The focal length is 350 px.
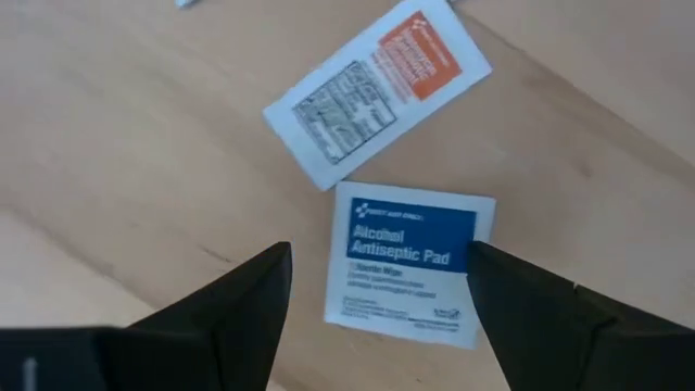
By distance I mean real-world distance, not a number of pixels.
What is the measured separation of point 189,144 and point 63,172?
0.049 m

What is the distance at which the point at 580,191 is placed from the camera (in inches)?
4.21

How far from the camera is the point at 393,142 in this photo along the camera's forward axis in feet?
0.360

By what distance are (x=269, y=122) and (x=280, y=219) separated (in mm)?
32

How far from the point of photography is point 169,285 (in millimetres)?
126

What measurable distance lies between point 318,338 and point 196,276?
0.160 ft

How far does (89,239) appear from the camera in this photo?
0.413ft

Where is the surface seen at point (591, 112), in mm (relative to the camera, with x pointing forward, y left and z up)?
(103, -71, 26)

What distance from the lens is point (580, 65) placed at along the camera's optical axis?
101mm

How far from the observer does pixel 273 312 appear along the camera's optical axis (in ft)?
0.286

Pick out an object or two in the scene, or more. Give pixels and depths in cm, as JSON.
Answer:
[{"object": "white-and-blue alcohol pad packet", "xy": [407, 266], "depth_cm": 11.6}, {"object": "orange label", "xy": [419, 54], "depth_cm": 10.5}]

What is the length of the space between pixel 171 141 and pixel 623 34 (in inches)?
5.57

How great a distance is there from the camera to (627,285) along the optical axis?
0.362ft

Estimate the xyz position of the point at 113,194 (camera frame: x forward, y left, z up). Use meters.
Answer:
(0.122, 0.083, 0.001)

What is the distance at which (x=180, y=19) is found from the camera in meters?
0.110
